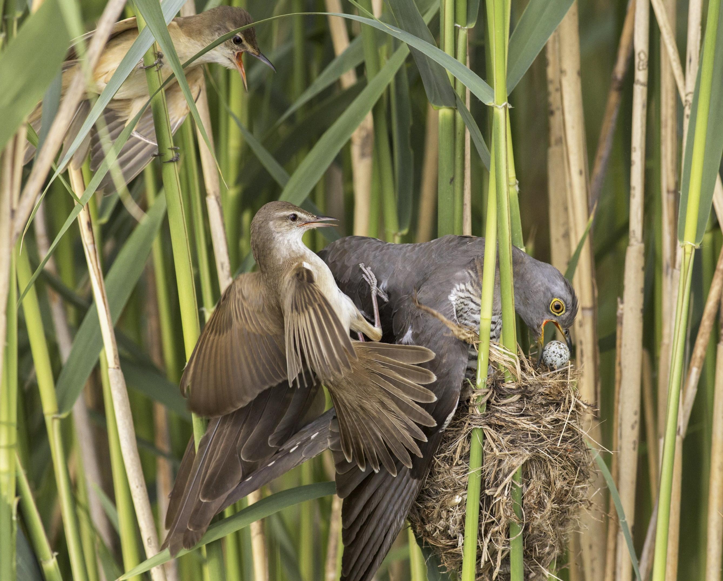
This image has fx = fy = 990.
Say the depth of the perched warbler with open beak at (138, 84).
24.8 in.
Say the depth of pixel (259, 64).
31.2 in.
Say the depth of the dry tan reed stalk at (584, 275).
28.1 in.
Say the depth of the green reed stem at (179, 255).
21.6 in.
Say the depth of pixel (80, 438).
29.5 in.
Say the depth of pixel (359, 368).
22.2 in.
